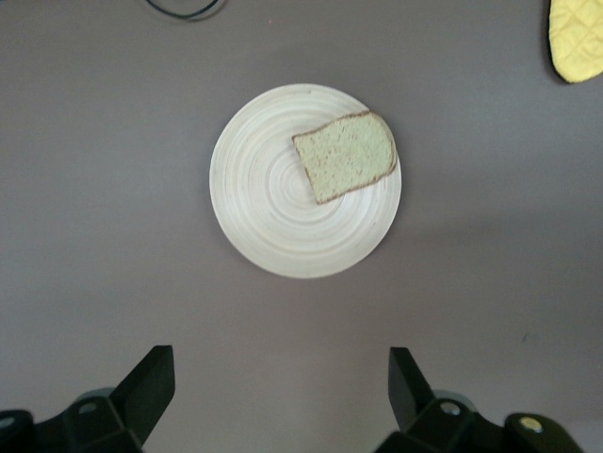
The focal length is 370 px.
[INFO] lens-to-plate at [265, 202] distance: 24.0 in
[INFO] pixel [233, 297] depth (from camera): 25.6 in
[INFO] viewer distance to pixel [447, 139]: 23.1 in
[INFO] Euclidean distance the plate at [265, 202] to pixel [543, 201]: 18.0 in
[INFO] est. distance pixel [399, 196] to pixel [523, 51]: 11.4 in
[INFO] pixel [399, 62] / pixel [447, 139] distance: 5.6 in
